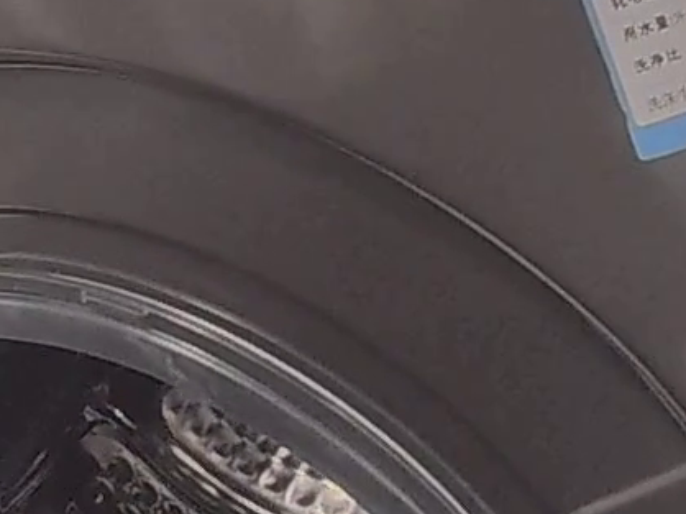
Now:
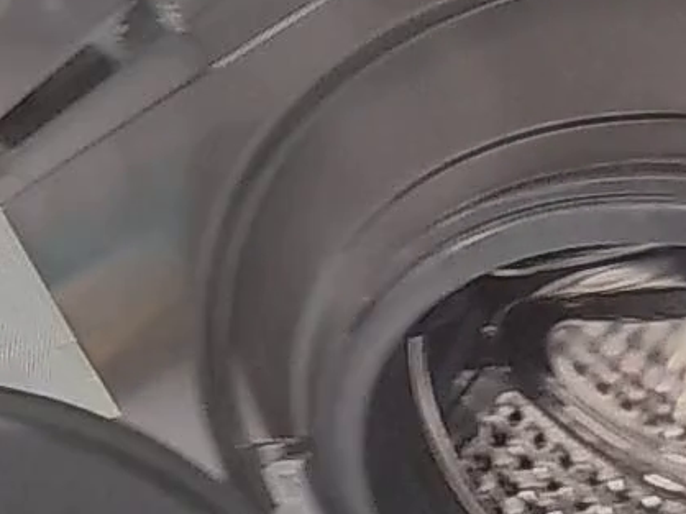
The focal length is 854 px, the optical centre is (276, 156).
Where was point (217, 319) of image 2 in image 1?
out of view
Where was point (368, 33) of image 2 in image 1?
out of view
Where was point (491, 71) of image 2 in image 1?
out of view
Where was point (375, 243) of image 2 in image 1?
out of view
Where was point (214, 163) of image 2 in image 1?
out of view
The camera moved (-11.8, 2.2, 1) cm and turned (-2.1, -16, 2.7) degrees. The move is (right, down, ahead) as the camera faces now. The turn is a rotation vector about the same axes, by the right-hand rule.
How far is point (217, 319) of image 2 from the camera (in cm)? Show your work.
In image 1: out of view, so can't triangulate
Estimated depth: about 39.4 cm
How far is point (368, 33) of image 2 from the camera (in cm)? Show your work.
In image 1: out of view, so can't triangulate
Estimated depth: about 28.2 cm
